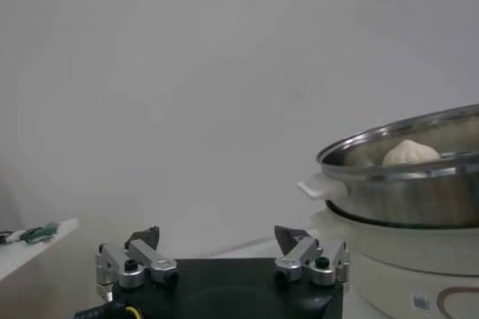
| length estimate for the pale handle | 7 centimetres |
| the pale handle observed depth | 39 centimetres |
